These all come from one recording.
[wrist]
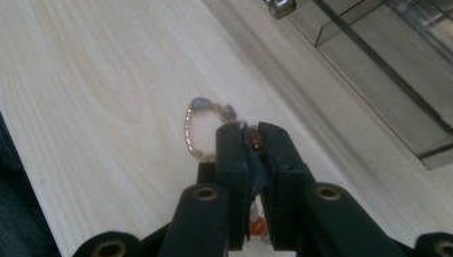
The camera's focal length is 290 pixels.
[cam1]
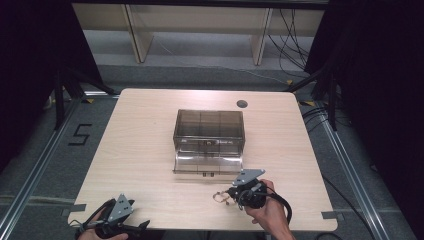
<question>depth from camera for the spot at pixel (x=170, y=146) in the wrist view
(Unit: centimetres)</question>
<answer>16.0</answer>
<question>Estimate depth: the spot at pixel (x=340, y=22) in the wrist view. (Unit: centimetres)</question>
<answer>12.4</answer>
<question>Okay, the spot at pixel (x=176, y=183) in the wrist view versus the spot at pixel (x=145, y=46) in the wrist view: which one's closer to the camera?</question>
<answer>spot at pixel (x=176, y=183) in the wrist view</answer>
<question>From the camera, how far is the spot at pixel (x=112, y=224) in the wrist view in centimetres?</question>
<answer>14.5</answer>
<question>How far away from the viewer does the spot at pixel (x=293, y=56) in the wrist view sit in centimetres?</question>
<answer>18.3</answer>
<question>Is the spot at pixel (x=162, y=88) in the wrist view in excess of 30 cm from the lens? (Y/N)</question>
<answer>N.</answer>
